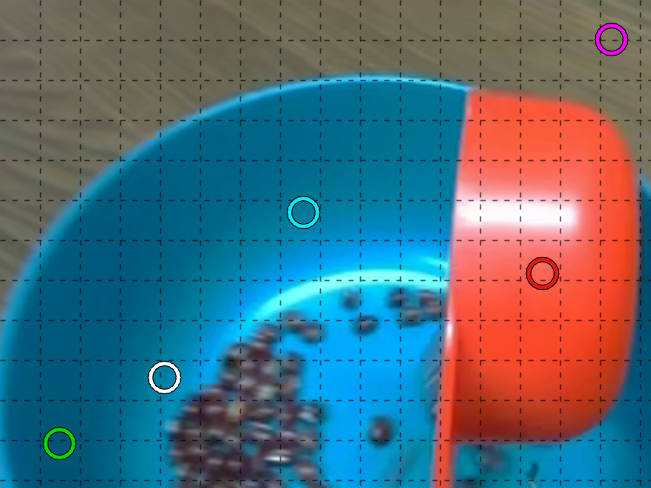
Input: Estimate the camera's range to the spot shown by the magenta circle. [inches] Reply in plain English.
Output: Along the camera's viewing axis, the spot shown by the magenta circle is 16.2 inches out.
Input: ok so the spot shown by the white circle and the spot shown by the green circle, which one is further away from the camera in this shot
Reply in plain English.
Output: Ranking the spot shown by the white circle and the spot shown by the green circle by depth, the farther comes out as the spot shown by the white circle.
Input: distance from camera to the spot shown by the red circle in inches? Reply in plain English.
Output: The camera is separated from the spot shown by the red circle by 4.4 inches.
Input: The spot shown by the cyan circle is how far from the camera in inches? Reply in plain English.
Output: The spot shown by the cyan circle has a depth from the camera of 10.4 inches.
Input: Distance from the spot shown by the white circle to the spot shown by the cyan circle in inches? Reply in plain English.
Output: The spot shown by the white circle lies at a distance from the spot shown by the cyan circle of about 2.5 inches.
